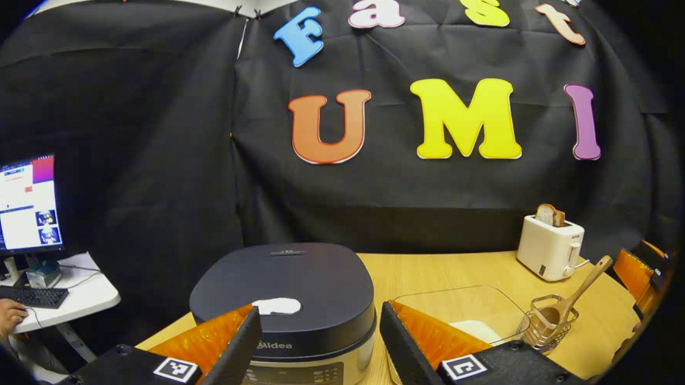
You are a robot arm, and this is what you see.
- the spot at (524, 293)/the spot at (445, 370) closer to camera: the spot at (445, 370)
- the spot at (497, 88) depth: 0.567 metres
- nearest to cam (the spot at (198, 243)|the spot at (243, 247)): the spot at (198, 243)
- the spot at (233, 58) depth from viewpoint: 0.903 metres
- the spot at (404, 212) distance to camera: 0.736 metres
